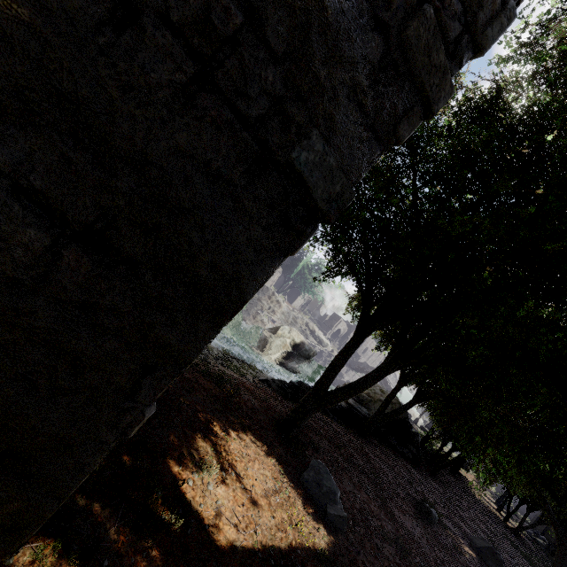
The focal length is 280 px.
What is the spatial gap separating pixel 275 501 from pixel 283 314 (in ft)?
146

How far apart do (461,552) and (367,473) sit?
4.18 meters

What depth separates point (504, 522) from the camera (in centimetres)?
2555

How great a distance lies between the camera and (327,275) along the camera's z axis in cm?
987

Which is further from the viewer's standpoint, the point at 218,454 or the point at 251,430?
the point at 251,430

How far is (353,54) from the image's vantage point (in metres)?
2.04

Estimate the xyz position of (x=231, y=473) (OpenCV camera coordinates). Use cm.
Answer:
(-90, 329, 491)

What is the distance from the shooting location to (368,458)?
11.6 m

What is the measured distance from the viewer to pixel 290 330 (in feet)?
93.6

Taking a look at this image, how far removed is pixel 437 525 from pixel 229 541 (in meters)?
11.2

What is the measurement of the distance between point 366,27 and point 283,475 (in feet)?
23.5

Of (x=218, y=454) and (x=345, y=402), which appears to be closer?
(x=218, y=454)

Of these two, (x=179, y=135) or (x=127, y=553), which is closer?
(x=179, y=135)

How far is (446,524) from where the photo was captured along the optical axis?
11773 mm

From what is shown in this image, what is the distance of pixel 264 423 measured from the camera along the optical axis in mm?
7512

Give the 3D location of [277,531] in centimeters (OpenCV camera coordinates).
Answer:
(-9, 400, 458)

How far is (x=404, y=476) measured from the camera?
1366 centimetres

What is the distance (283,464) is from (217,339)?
11.9 metres

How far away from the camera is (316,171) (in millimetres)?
2211

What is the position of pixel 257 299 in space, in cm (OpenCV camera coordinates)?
(-431, 270, 4678)

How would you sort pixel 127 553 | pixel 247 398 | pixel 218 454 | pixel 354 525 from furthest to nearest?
pixel 247 398
pixel 354 525
pixel 218 454
pixel 127 553

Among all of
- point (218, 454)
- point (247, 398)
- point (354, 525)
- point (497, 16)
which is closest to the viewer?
point (497, 16)

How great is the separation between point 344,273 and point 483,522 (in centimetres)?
2104
